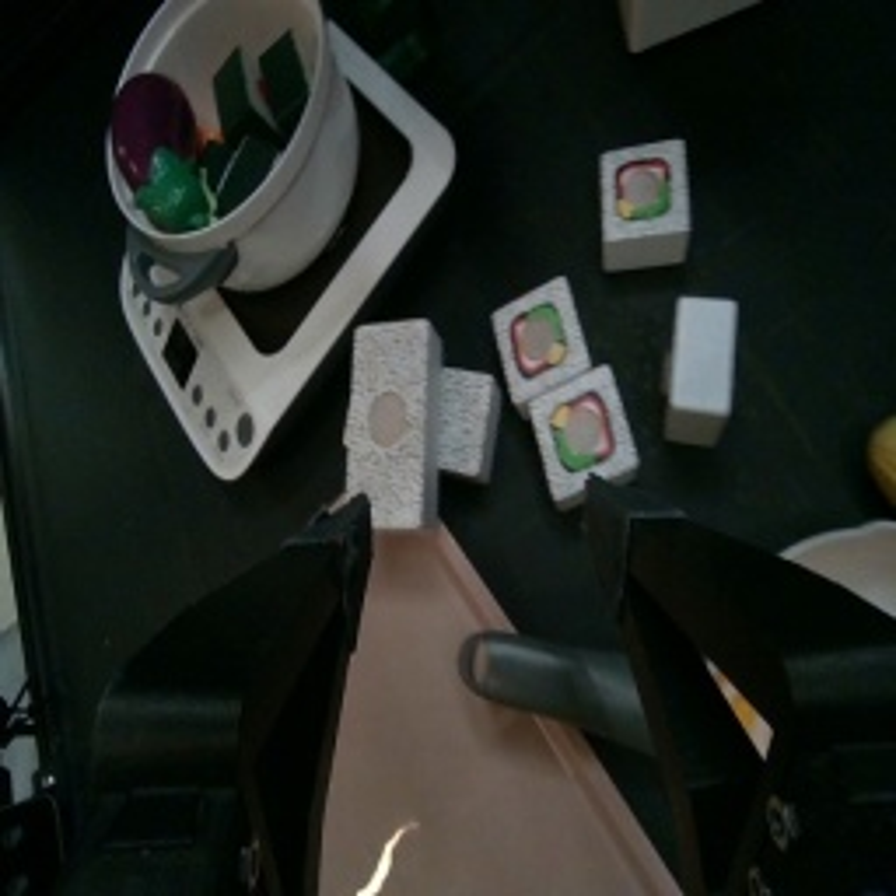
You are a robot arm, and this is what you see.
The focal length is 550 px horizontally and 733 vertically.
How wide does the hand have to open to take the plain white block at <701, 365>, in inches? approximately 1 inch
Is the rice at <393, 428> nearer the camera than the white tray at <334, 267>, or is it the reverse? the rice
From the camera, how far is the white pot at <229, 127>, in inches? approximately 11 inches
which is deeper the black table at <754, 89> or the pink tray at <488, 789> the black table
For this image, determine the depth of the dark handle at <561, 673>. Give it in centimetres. approximately 21 centimetres
